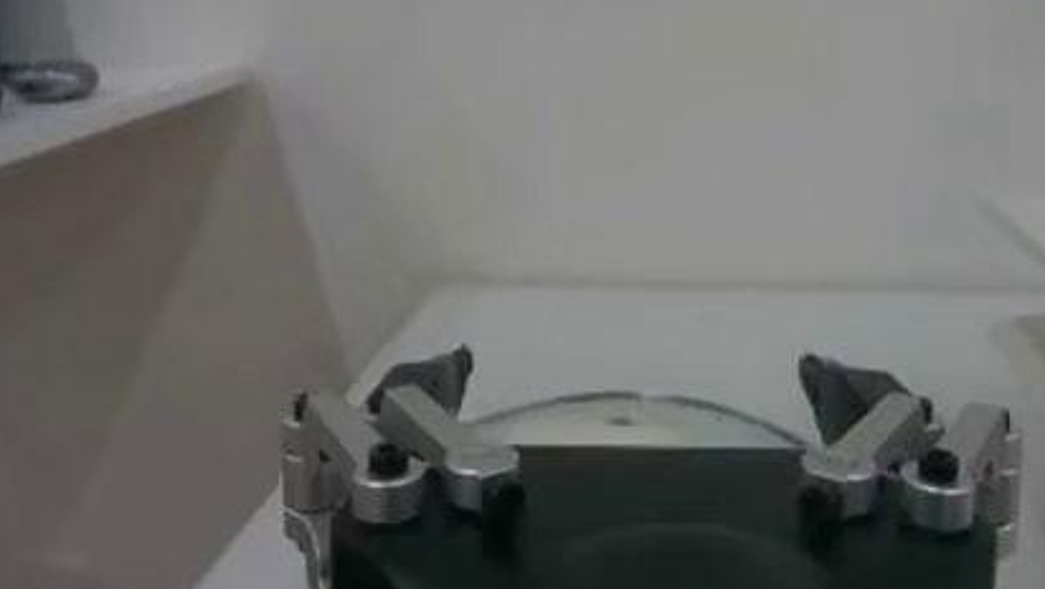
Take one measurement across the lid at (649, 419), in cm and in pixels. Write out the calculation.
Actual span ≈ 17.7 cm
Edge pixels: (483, 416), (767, 422)
Span in the image = √((767 - 483)² + (422 - 416)²) = 284 px
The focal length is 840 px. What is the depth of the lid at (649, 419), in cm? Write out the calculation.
Depth = focal length × actual span / span in the image = 840 × 17.7 / 284 = 52.4 cm
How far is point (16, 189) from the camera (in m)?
0.801
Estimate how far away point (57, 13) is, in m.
0.750
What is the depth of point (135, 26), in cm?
74.0
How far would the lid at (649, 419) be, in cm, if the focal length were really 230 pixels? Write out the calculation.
Depth = focal length × actual span / span in the image = 230 × 17.7 / 284 = 14.3 cm
